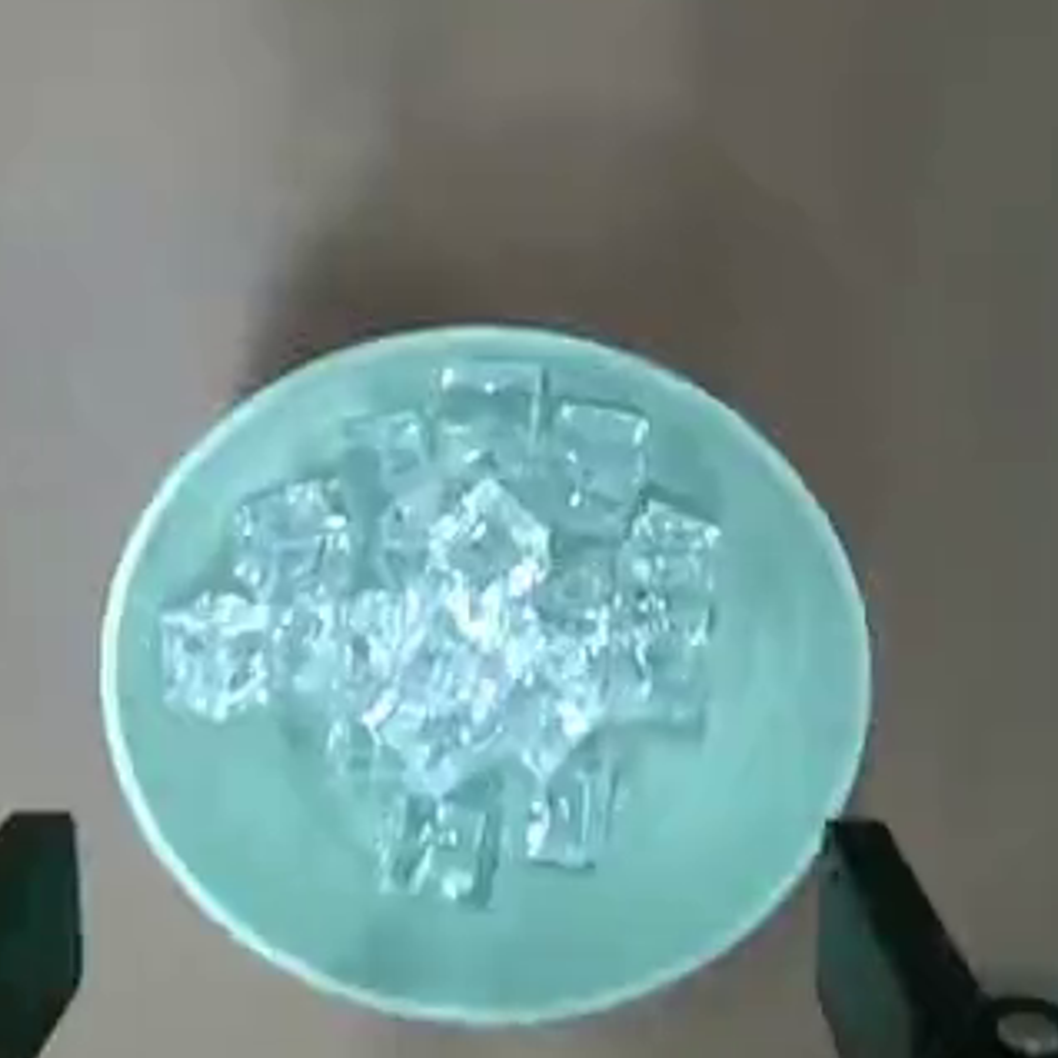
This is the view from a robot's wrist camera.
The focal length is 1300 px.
From this photo, how wide is the pale green bowl at (477, 949), in cm?
=> 13.6 cm
camera to the ice cubes at (470, 633) distance pls
I need it in cm.
=> 25.9 cm
Determine the distance from the pale green bowl at (477, 949) to the ice cubes at (470, 633). I need it in cm.
=> 6.6 cm
